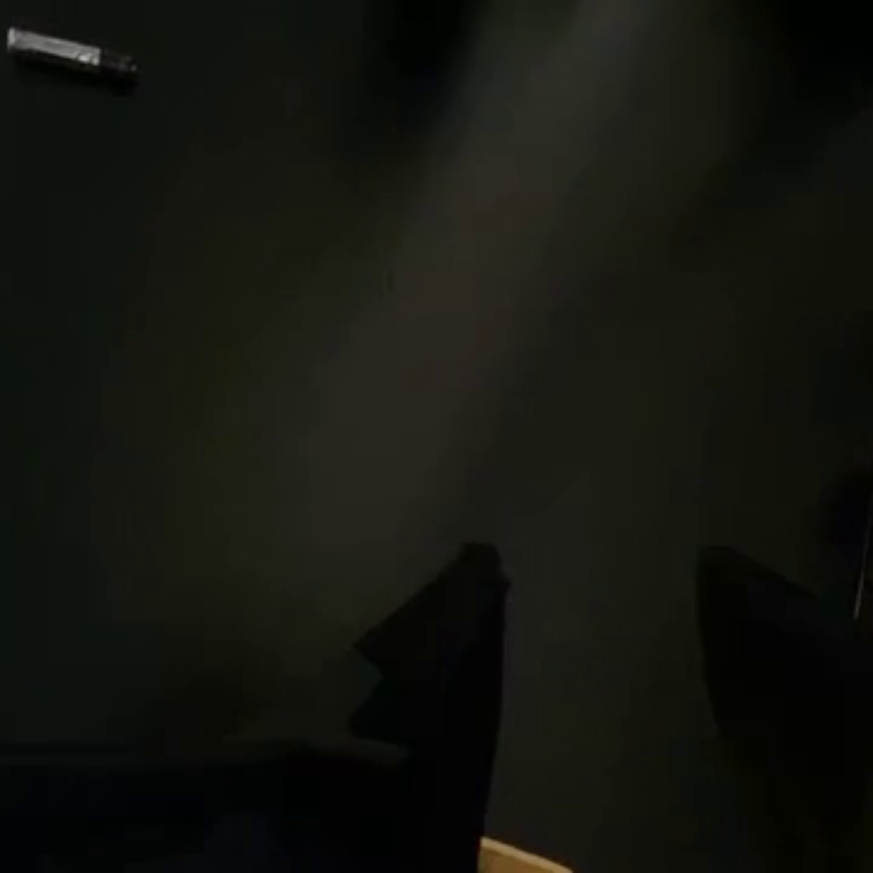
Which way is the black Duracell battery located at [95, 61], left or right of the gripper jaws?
left
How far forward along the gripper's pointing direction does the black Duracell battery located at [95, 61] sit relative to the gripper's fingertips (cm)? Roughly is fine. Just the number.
24
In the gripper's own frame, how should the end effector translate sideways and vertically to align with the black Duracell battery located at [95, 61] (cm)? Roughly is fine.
18 to the left, 9 up
